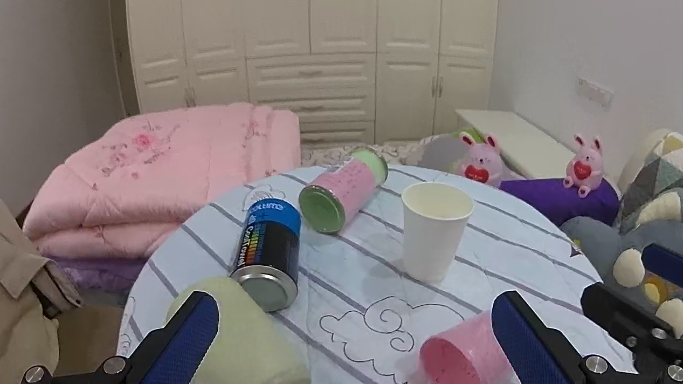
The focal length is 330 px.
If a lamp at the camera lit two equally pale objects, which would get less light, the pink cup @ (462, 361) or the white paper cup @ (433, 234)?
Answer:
The white paper cup
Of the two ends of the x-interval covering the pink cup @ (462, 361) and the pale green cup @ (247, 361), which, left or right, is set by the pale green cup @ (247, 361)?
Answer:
Left
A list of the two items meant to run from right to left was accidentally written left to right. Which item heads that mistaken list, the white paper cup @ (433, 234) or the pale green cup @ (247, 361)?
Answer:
The pale green cup
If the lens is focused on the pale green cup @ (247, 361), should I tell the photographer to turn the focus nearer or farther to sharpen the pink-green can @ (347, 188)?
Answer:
Farther
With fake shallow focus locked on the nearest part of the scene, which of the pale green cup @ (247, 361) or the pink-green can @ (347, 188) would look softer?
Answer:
The pink-green can
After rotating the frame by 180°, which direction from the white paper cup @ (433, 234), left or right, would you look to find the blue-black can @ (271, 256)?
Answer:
Right
